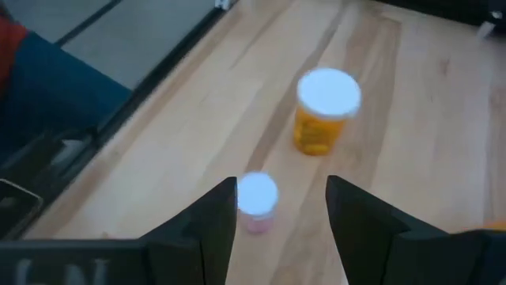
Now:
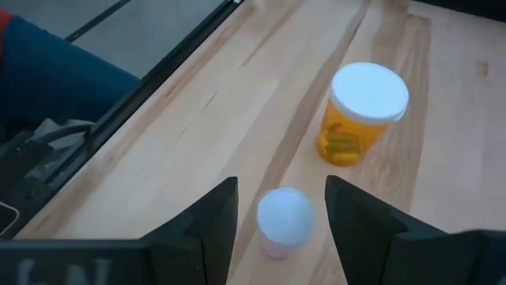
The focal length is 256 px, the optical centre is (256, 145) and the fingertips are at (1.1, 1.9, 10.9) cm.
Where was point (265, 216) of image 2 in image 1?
[242, 196]
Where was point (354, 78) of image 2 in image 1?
[317, 83]
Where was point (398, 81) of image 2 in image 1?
[351, 83]
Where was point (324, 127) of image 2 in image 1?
[298, 123]
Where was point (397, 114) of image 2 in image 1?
[349, 112]
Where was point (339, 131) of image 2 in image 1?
[311, 126]
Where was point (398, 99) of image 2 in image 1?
[350, 99]
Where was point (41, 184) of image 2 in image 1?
[56, 177]
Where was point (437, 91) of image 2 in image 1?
[401, 88]
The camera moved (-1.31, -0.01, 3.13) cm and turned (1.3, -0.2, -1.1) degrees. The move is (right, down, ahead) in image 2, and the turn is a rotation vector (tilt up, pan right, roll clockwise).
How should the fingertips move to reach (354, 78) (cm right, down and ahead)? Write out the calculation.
In image 1: (317, 83)
Lens distortion: small
Without the rotation = (317, 83) rotated by (-1.3, 0.2, 1.1) degrees = (319, 90)
Parallax in x = 319 - 354 = -35 px
Pixels from centre = 319 - 256 = 63 px
Depth = (focal length × move right - pixels from centre × move ahead) / parallax = (256 × (-1.31) - 63 × 3.13) / (-35) = (-335.36 - 197.19) / (-35) = -532.55 / (-35) = 15.2 cm
Right of the camera = (x - centre x) × depth / focal length = (354 - 256) × 15.2 / 256 = 5.8 cm
Down from the camera = (y - centre y) × depth / focal length = (78 - 145) × 15.2 / 256 = -4.0 cm
From the fingertips = (right, down, depth) - fingertips = (5.8, -4.0, 15.2) - (1.1, 1.9, 10.9) = (4.7, -5.9, 4.3) cm
Between the fingers? no
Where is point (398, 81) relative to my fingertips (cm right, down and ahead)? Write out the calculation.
In image 1: (351, 83)
Lens distortion: small
Without the rotation = (351, 83) rotated by (-1.3, 0.2, 1.1) degrees = (353, 91)
Parallax in x = 353 - 398 = -45 px
Pixels from centre = 353 - 256 = 97 px
Depth = (focal length × move right - pixels from centre × move ahead) / parallax = (256 × (-1.31) - 97 × 3.13) / (-45) = (-335.36 - 303.61) / (-45) = -638.97 / (-45) = 14.2 cm
Right of the camera = (x - centre x) × depth / focal length = (398 - 256) × 14.2 / 256 = 7.9 cm
Down from the camera = (y - centre y) × depth / focal length = (81 - 145) × 14.2 / 256 = -3.5 cm
From the fingertips = (right, down, depth) - fingertips = (7.9, -3.5, 14.2) - (1.1, 1.9, 10.9) = (6.8, -5.4, 3.3) cm
Between the fingers? no
